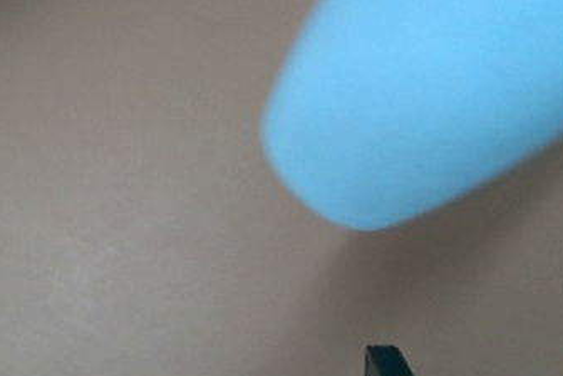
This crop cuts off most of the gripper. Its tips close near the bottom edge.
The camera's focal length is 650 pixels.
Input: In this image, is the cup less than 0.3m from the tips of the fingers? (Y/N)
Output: Y.
